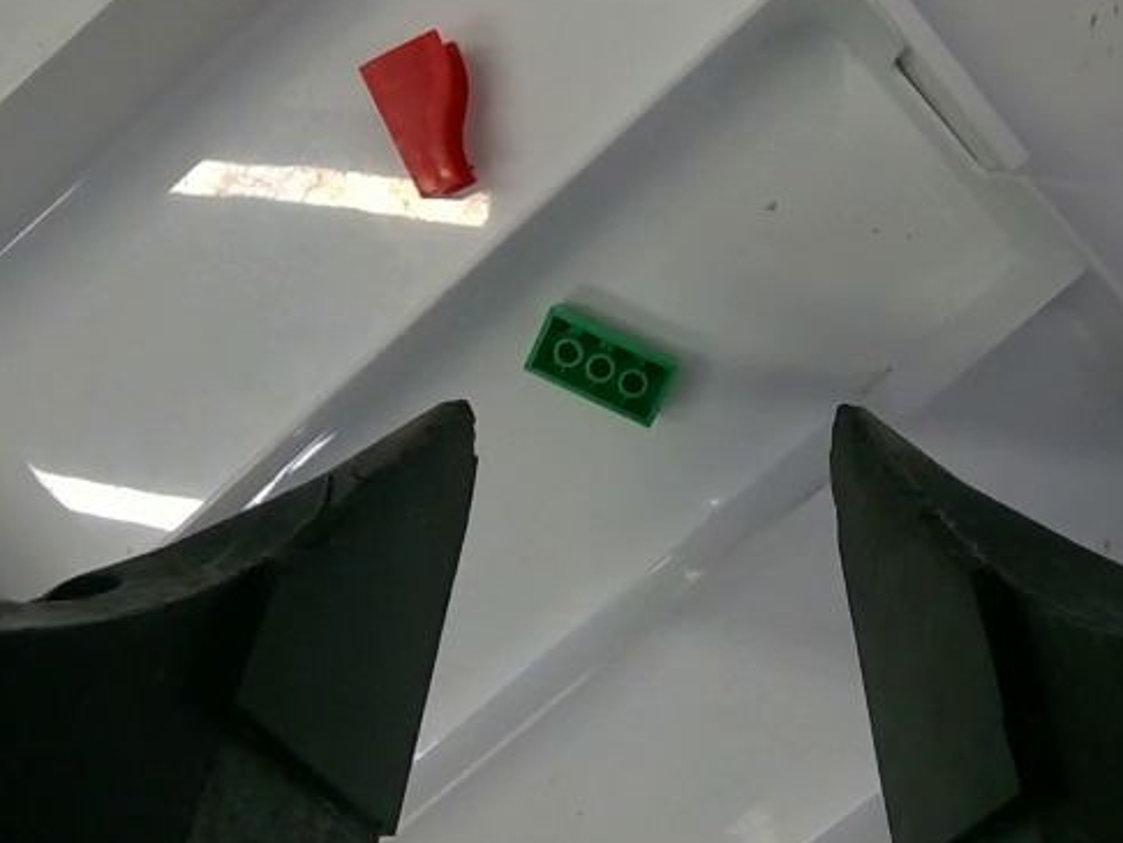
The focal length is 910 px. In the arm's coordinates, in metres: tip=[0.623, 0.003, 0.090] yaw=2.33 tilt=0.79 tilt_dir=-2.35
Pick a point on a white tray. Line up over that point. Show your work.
White tray: pixel (158, 294)
Spot straight below the gripper: (670, 372)
Error right in the image ≈ -0.125 m
Error up in the image ≈ 0.018 m
Image right, in the arm's axes = (cos(yaw), sin(yaw)) = (cos(2.33), sin(2.33)) = (-0.688, 0.725)
Image up, in the arm's axes = (-sin(yaw), cos(yaw)) = (-0.725, -0.688)
Move = error right × image right + error up × image up = -0.125 × (-0.688, 0.725) + 0.018 × (-0.725, -0.688) = (0.073, -0.103) m
Target = tip + move = (0.623, 0.003) + (0.073, -0.103) = (0.696, -0.100) m
Distance to move = √(0.073² + (-0.103)²) = 0.126 m
Lined up already (within 0.02 m)? 0.126 ≥ 0.02, so no
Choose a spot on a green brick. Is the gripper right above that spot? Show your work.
Green brick: pixel (599, 363)
Spot straight below the gripper: (670, 372)
Error right in the image ≈ -0.016 m
Error up in the image ≈ 0.003 m
Image right, in the arm's axes = (cos(yaw), sin(yaw)) = (cos(2.33), sin(2.33)) = (-0.688, 0.725)
Image up, in the arm's axes = (-sin(yaw), cos(yaw)) = (-0.725, -0.688)
Move = error right × image right + error up × image up = -0.016 × (-0.688, 0.725) + 0.003 × (-0.725, -0.688) = (0.009, -0.014) m
Target = tip + move = (0.623, 0.003) + (0.009, -0.014) = (0.632, -0.011) m
Distance to move = √(0.009² + (-0.014)²) = 0.017 m
Lined up (within 0.02 m)? 0.017 < 0.02, so yes
